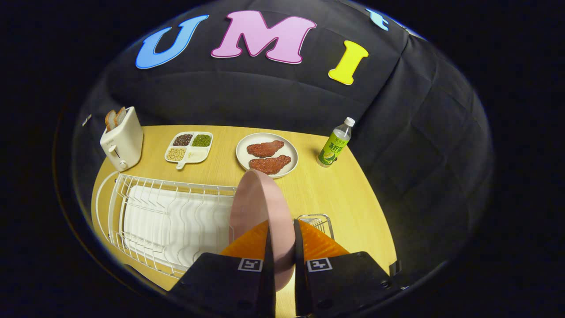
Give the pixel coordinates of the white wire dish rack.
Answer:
(167,221)

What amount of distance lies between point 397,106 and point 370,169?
20.47 inches

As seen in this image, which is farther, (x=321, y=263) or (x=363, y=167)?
(x=363, y=167)

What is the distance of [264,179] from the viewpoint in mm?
143

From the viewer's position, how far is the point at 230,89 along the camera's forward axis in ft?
1.513

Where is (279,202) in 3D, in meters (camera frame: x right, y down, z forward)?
(-0.005, 0.037, 0.117)

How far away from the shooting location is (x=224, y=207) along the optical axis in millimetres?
300

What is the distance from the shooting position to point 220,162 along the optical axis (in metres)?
0.397

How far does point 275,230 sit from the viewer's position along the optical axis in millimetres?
97

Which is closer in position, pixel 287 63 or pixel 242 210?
pixel 242 210

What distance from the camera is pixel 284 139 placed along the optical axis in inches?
19.57

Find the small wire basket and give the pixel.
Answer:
[315,221]

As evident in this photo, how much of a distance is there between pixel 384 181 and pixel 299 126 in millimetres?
683

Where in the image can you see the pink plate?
(260, 207)

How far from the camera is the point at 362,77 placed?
0.534m

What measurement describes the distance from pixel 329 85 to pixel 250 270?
0.724 metres

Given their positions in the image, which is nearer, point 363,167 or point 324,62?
point 324,62

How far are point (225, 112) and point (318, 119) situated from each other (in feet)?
1.501

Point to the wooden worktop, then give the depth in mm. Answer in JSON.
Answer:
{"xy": [335, 194], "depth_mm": 426}

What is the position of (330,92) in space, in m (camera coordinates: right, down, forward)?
(0.213, -0.392, 0.587)

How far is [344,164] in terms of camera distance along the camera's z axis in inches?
21.27

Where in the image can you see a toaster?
(122,139)

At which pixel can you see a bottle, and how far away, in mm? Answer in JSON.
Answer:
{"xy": [335, 142], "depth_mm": 419}
